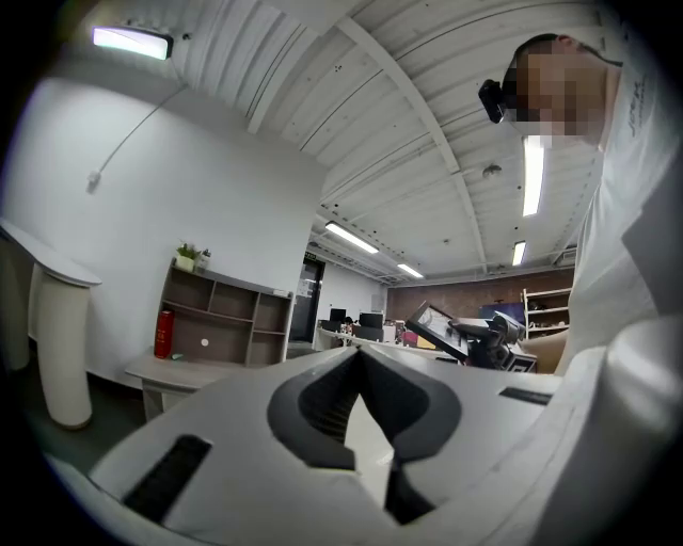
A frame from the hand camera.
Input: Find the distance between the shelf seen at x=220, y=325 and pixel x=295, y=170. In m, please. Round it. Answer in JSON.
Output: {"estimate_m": 1.59}
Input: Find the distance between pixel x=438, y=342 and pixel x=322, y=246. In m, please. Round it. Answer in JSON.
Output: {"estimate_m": 3.91}
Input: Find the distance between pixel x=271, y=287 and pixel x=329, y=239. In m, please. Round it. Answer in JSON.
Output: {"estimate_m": 2.43}
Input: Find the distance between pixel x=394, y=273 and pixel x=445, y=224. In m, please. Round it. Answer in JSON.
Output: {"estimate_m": 2.64}
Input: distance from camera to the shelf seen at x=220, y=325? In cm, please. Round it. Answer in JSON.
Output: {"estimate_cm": 93}
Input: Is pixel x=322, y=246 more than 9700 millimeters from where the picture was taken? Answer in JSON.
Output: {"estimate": false}
